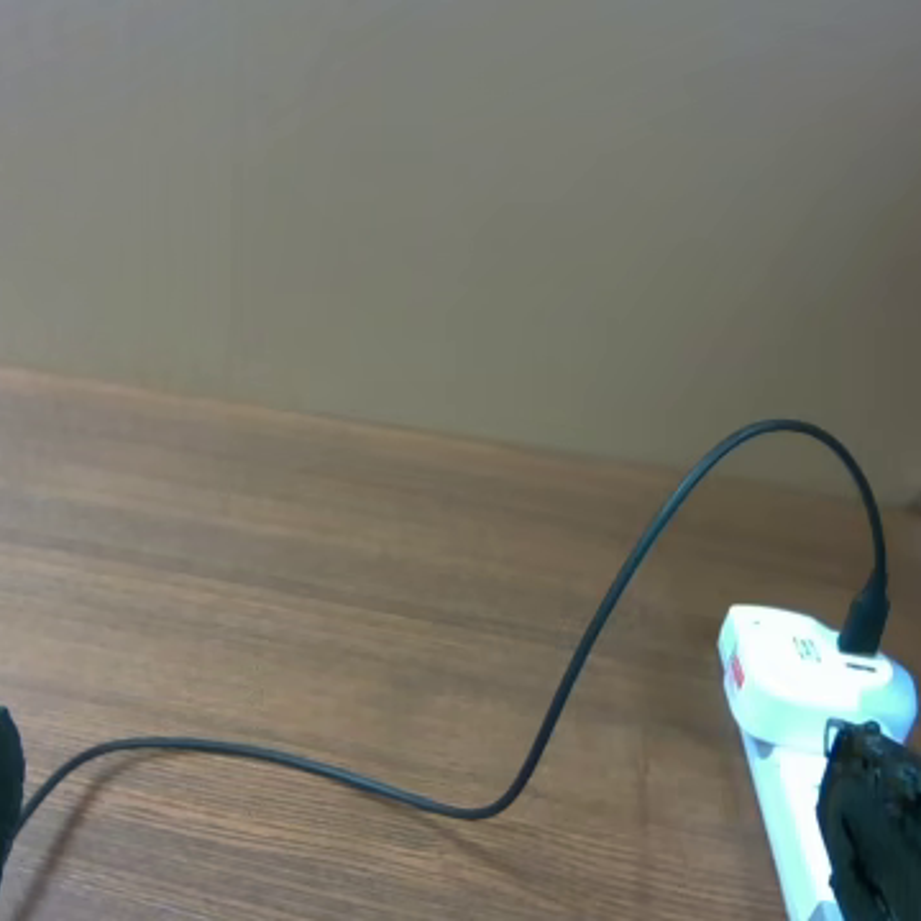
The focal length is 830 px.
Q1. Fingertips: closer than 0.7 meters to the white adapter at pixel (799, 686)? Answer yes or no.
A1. yes

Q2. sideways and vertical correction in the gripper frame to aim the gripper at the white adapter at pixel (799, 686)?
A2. 0.145 meters to the right, 0.144 meters down

